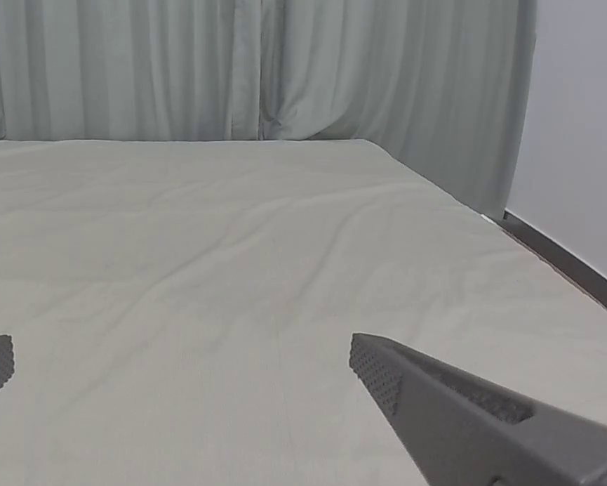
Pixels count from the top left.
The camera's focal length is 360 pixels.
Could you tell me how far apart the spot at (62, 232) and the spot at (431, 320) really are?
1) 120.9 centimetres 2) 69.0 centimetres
2)
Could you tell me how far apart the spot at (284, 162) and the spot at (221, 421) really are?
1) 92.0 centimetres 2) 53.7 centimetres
1)
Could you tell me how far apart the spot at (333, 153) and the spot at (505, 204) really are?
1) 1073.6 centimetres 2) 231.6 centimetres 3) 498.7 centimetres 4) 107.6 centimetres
4)
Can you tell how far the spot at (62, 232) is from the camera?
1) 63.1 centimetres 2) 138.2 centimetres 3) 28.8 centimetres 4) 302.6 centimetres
1)
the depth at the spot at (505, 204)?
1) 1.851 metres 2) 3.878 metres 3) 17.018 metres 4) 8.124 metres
1)
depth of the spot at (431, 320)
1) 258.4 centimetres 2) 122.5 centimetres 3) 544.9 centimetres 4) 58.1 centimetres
4)
